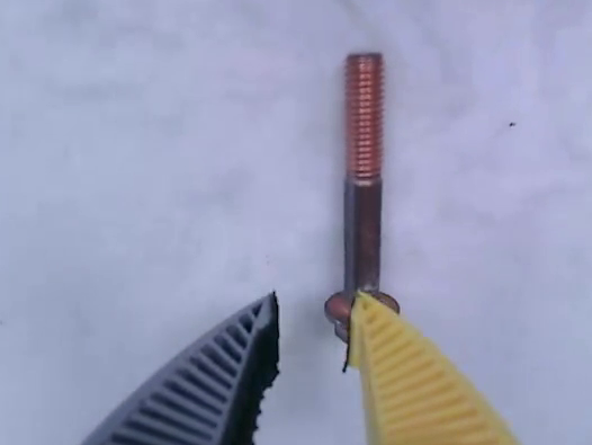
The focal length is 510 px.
Question: Estimate the true distance between the spot at (x=131, y=136) and the spot at (x=364, y=306). Tell me briefly.
Answer: I get 73 mm.

Question: Estimate the true distance between the spot at (x=365, y=345) and the spot at (x=473, y=158). Tell me briefly.
Answer: I get 63 mm.

Question: Estimate the true distance between the spot at (x=540, y=338) and the spot at (x=563, y=370). Tell me briefly.
Answer: I get 17 mm.

